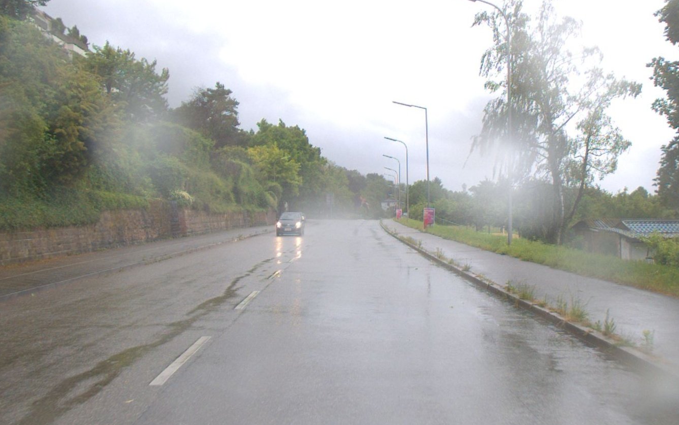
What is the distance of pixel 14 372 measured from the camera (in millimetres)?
8174

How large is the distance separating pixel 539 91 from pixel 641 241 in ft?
41.3

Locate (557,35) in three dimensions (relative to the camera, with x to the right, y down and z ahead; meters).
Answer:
(13.58, -10.52, 50.73)

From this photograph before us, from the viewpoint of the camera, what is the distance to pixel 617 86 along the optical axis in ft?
163

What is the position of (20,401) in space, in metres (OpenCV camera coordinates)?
(-2.62, 1.48, 6.91)

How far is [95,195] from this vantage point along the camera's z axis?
30.9 metres

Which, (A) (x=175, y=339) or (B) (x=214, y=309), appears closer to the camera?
(A) (x=175, y=339)

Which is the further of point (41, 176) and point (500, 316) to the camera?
point (41, 176)

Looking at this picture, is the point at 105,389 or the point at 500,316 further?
the point at 500,316

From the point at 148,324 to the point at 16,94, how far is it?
12.5 meters

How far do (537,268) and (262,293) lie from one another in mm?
7436

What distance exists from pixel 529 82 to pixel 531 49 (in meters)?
2.54

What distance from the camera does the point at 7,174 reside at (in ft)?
76.1

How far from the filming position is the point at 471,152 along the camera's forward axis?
51405mm

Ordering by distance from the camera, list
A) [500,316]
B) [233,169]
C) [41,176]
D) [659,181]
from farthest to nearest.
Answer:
[233,169], [41,176], [659,181], [500,316]

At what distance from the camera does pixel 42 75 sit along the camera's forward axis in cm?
2727

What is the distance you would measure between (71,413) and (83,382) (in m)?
1.19

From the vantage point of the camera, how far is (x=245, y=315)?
40.0 feet

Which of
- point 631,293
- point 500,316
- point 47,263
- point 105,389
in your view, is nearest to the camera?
point 105,389

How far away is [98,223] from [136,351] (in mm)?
22330

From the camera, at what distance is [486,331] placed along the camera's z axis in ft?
34.9

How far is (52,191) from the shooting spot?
27343 mm

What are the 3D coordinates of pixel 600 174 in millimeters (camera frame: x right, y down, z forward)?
(16146, -2252, 50234)
